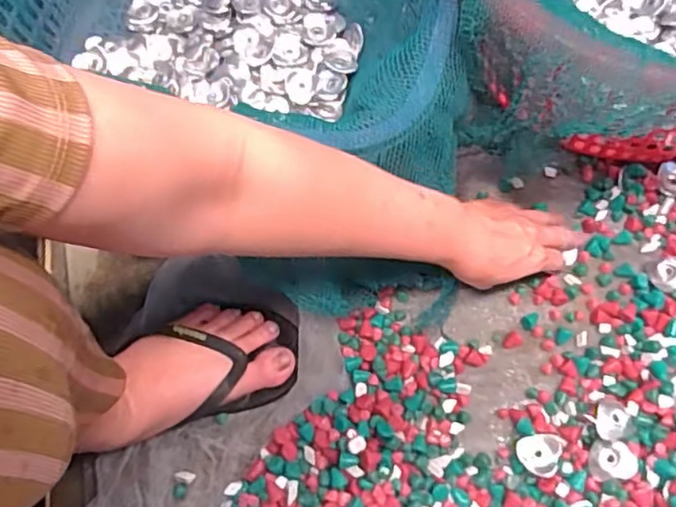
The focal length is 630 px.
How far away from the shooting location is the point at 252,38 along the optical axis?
26.48 inches

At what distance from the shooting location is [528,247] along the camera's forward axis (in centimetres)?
50.3

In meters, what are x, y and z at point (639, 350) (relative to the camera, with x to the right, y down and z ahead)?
(0.262, 0.084, 0.540)

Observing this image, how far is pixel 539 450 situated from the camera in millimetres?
515

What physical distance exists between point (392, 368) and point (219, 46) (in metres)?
0.388

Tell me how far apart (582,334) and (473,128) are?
210 mm

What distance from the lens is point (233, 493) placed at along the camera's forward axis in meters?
0.521

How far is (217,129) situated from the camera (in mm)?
328

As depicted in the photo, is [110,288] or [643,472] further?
[110,288]

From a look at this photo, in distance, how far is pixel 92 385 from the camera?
0.367m

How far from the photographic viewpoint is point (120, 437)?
48.7cm

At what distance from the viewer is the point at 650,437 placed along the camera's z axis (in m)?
0.496

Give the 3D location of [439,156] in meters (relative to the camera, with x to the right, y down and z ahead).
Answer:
(0.081, -0.077, 0.501)

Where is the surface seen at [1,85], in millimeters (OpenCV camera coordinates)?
(-126, -63, 244)

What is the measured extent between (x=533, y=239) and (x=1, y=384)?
39.3cm

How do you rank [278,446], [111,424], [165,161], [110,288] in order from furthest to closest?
[110,288] → [278,446] → [111,424] → [165,161]

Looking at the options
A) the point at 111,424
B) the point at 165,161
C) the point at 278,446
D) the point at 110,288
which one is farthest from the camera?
the point at 110,288

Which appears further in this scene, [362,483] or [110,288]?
[110,288]

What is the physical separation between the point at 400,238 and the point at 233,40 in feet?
1.202

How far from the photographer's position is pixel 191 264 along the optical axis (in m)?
0.581

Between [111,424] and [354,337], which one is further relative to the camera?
[354,337]

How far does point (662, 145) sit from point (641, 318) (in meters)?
0.160

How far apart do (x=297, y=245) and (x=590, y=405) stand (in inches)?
12.05
